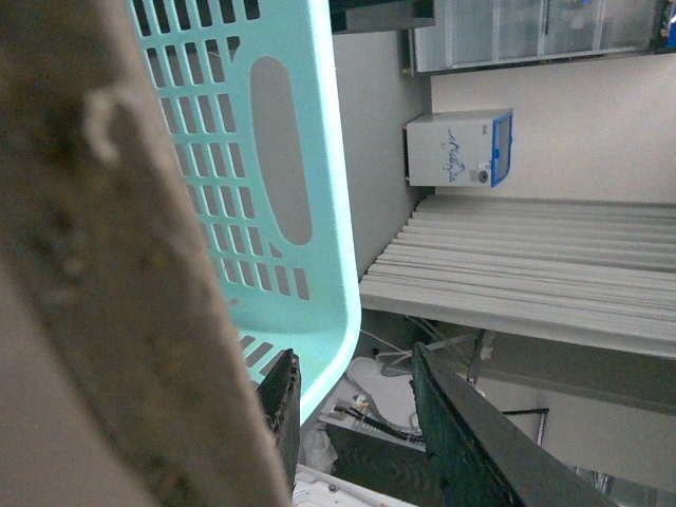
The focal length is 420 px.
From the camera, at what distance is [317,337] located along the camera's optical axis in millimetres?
277

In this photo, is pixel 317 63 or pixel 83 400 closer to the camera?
pixel 83 400

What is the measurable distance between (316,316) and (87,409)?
23.5 cm

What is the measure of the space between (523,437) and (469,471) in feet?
0.03

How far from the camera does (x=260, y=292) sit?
293mm

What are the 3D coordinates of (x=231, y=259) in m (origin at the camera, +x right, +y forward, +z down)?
(-0.071, 0.299, 0.008)

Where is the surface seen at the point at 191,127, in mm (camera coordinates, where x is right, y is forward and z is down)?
(-90, 276, -76)

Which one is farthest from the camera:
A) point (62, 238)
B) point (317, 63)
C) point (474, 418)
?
point (317, 63)

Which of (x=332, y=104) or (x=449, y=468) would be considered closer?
(x=449, y=468)

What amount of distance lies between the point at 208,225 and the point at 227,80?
0.322ft

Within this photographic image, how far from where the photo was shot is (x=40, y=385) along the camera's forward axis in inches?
1.86

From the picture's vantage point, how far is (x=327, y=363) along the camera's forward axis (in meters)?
0.25

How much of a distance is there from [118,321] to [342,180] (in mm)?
196

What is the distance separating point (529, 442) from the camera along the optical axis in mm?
67

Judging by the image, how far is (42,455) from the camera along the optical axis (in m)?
0.04

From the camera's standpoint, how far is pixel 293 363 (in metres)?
0.09

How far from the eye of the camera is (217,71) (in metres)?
0.26

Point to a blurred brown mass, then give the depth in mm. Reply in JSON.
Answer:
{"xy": [94, 264], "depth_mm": 47}
